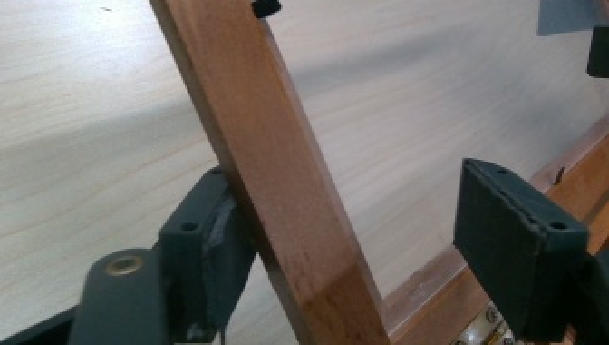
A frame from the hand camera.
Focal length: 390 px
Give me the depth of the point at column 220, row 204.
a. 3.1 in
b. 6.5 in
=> a. 3.1 in
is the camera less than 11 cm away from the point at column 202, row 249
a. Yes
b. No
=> a. Yes
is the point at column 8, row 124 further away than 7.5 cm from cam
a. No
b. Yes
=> b. Yes
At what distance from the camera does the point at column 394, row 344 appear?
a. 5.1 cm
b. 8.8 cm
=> b. 8.8 cm
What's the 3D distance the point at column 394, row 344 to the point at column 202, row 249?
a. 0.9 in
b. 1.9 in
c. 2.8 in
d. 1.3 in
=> b. 1.9 in
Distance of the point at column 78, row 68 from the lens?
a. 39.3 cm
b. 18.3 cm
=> b. 18.3 cm
